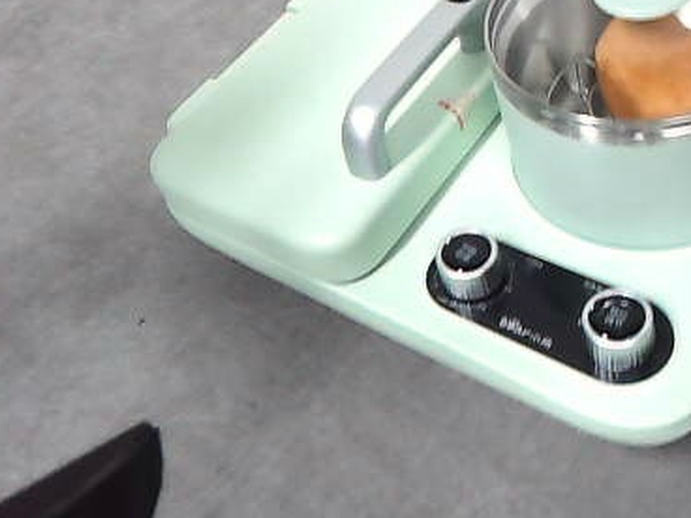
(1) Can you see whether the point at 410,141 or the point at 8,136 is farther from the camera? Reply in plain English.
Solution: I think the point at 8,136.
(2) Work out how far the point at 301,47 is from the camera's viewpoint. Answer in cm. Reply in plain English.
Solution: About 55.2cm.
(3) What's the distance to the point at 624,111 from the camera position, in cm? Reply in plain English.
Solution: Approximately 41.0cm.
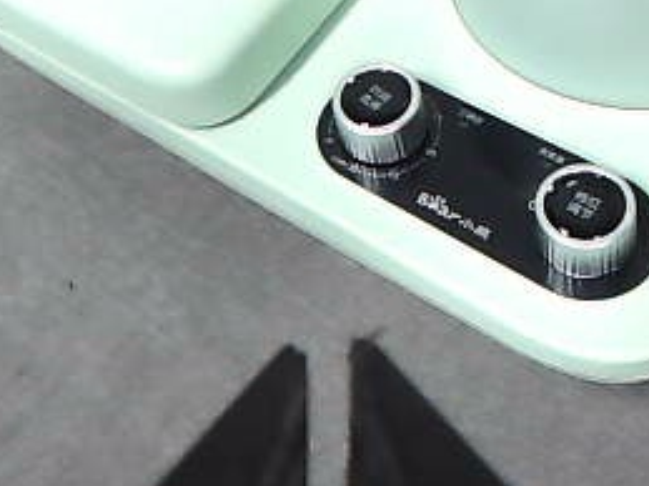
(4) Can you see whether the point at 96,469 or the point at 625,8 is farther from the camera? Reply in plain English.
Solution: I think the point at 96,469.
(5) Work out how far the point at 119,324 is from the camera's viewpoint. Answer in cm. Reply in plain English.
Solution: About 46.9cm.
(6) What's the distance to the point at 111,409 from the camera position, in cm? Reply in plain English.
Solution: Approximately 45.2cm.
